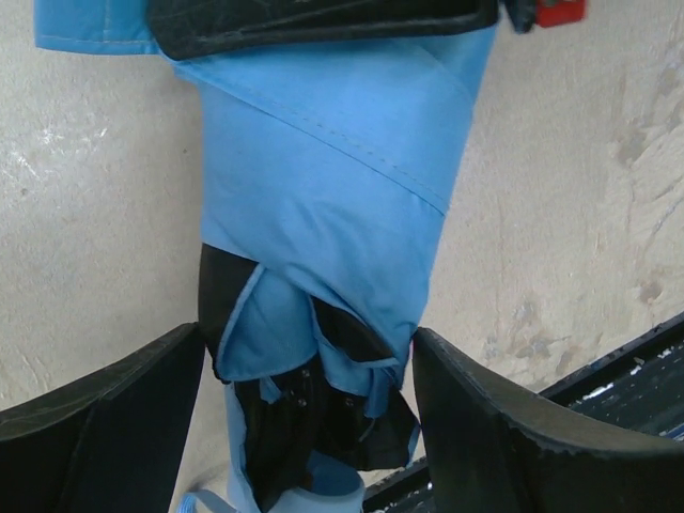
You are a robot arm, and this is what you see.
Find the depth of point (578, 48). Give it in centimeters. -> 18.5 cm from the camera.
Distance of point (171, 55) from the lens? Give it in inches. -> It's roughly 4.4 in from the lens.
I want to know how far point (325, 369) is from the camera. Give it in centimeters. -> That's 13.5 cm.
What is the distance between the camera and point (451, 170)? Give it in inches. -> Close to 5.1 in.
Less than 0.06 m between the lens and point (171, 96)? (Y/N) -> N
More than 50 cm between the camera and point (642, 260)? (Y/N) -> N
